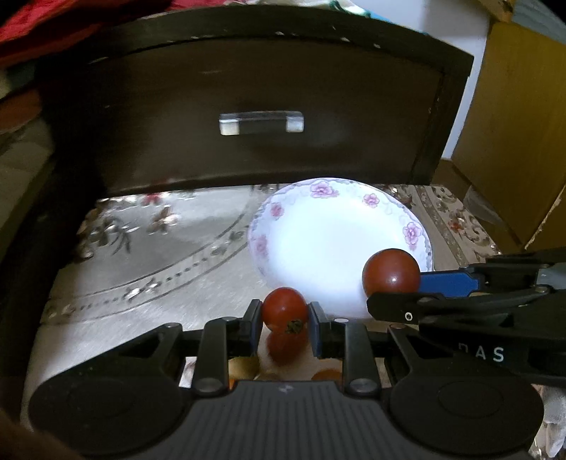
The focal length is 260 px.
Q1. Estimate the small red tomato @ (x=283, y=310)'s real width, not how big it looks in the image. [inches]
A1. 1 in

